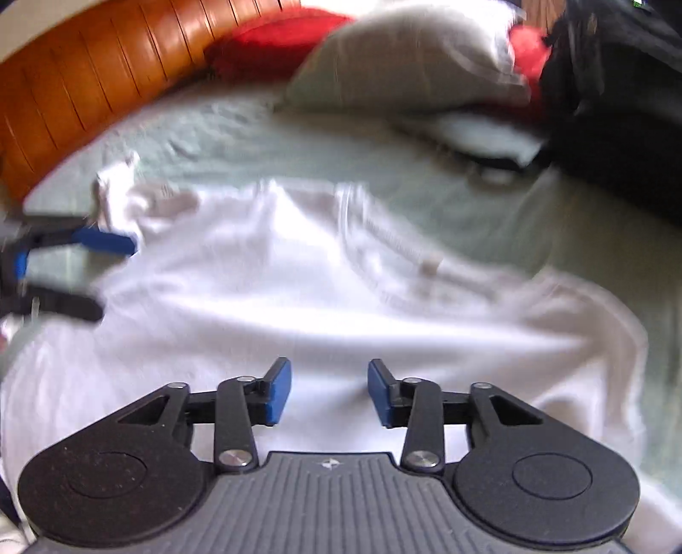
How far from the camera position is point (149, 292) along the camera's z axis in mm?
253

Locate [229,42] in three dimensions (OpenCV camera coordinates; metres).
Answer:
(-0.309, -0.773, 0.718)

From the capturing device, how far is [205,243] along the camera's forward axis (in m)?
0.279

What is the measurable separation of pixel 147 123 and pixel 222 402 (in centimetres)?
94.9

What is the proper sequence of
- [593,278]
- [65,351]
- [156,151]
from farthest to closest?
1. [156,151]
2. [65,351]
3. [593,278]

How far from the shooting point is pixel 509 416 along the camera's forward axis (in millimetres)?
74

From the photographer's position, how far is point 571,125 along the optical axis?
0.220m

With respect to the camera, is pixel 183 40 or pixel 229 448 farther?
pixel 183 40

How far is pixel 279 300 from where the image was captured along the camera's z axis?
0.224m

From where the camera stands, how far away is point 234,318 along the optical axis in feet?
0.717

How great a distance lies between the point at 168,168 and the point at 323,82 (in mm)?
302

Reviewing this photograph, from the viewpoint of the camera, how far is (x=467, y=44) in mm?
333

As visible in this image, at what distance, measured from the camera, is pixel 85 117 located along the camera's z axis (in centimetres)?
76.0

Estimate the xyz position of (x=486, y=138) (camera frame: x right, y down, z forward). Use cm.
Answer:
(20.8, -20.6, 35.2)

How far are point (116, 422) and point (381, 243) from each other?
8.60 inches

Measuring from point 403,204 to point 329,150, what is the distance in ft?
0.513

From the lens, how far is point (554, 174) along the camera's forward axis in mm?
295

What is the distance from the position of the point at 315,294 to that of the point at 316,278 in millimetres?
15

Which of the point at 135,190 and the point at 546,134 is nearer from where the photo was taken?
the point at 546,134

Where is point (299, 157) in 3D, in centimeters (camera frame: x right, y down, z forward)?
(-4.0, -17.5, 38.3)

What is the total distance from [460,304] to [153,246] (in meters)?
0.296

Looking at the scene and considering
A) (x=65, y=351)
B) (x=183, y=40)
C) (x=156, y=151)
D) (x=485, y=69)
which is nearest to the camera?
(x=65, y=351)
